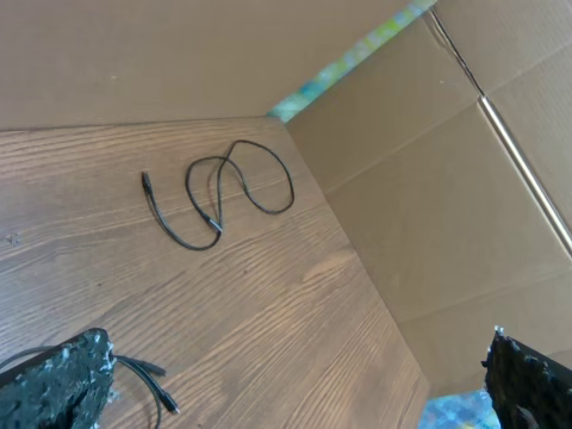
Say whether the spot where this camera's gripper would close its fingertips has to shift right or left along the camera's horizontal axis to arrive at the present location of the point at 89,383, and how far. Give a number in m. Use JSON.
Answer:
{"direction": "left", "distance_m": 0.047}

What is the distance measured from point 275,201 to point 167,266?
1.051 ft

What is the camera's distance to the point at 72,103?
51.9cm

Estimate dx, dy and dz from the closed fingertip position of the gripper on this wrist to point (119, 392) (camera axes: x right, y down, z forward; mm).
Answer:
(-197, 174, 362)

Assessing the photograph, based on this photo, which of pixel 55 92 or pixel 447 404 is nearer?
pixel 55 92

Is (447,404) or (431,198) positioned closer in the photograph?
(431,198)

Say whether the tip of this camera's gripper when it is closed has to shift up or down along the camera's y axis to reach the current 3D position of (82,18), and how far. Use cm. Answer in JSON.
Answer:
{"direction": "up", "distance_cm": 23.3}

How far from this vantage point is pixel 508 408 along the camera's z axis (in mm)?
84

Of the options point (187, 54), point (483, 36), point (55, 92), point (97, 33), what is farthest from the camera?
point (483, 36)

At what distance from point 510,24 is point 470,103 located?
0.156 m

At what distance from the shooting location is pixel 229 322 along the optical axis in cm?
61.4

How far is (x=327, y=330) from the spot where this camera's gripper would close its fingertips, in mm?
712

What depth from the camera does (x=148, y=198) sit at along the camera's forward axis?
1.992 feet

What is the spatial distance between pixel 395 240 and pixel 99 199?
0.660 metres

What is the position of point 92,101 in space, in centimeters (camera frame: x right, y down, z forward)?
(-26.4, -15.4, 54.0)

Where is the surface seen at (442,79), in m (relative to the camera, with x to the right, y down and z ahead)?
(0.331, -0.285, 0.799)

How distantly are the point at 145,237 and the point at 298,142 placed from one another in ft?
1.796

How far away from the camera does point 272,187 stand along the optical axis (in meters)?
0.856

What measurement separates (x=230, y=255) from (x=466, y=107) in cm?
56.6

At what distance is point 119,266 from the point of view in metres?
0.526

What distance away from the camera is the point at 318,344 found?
73.7cm

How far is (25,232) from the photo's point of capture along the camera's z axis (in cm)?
46.3

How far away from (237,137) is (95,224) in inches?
15.50

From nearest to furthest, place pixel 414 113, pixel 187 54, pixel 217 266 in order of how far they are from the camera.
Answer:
pixel 187 54
pixel 217 266
pixel 414 113

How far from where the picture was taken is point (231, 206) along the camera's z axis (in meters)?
0.736

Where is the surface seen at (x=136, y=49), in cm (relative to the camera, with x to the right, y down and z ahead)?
(-18.4, -20.4, 48.6)

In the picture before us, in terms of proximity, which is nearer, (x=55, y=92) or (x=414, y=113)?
(x=55, y=92)
